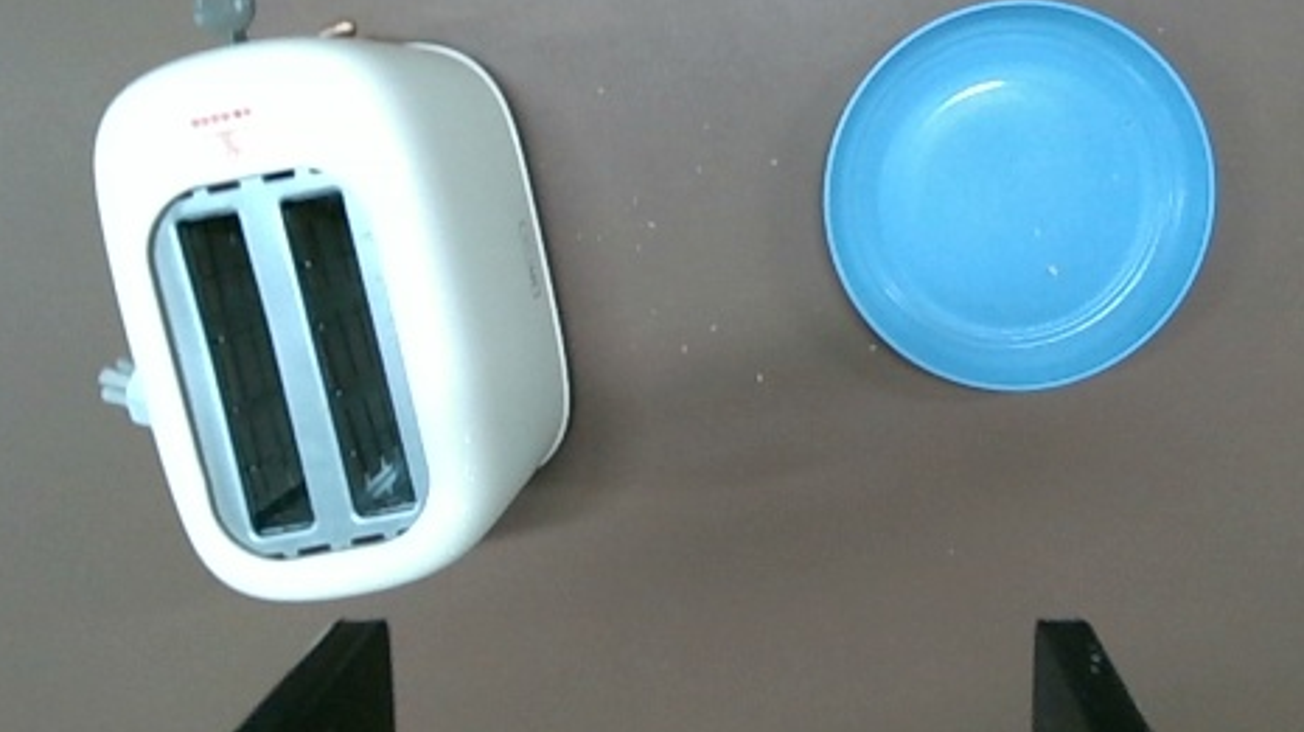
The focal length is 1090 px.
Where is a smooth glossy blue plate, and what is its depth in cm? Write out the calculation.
Position in the image: (1022, 192)
Edges: (823, 196), (1215, 196)
Apparent size = 1215 - 823 = 392 px
True size ≈ 20.0 cm
Depth = focal length × true size / apparent size = 1090 × 20.0 / 392 = 55.6 cm
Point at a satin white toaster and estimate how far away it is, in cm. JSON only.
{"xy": [455, 251], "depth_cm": 43.3}
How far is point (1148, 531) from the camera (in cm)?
59.4
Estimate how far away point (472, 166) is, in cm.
47.4
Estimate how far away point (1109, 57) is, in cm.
55.0
